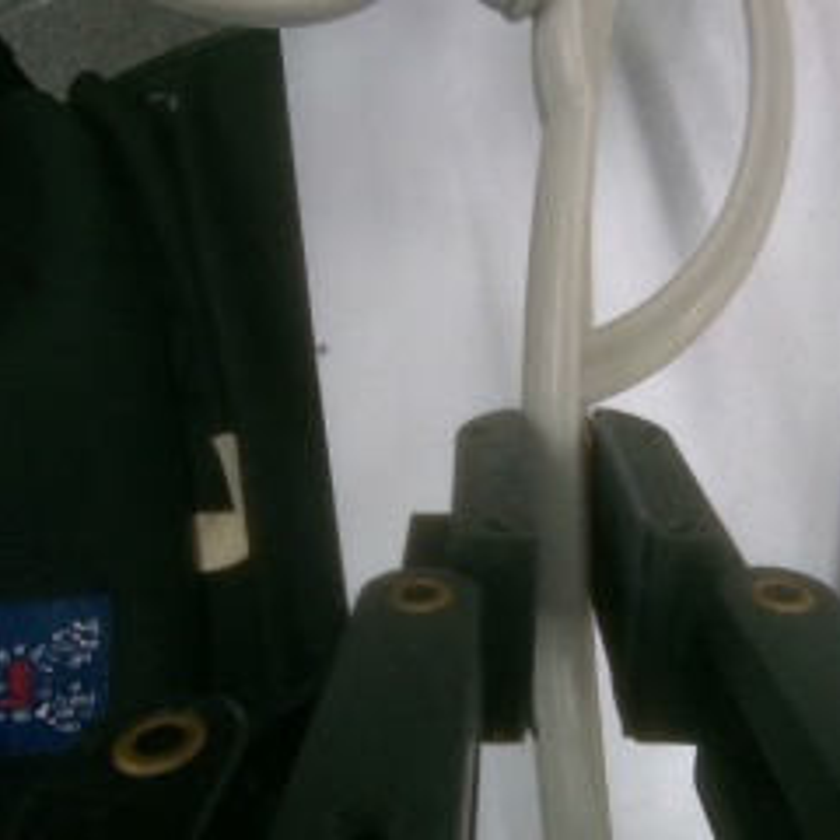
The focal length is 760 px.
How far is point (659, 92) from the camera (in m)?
0.192
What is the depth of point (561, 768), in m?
0.084
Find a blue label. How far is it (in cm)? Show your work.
Pixel: (19, 656)
Endpoints: (15, 607), (28, 754)
Size in the image = √((28 - 15)² + (754 - 607)²) = 148 px
Real size ≈ 4.4 cm
Distance from the camera = focal length × real size / size in the image = 760 × 4.4 / 148 = 22.6 cm
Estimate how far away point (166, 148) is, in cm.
31.5
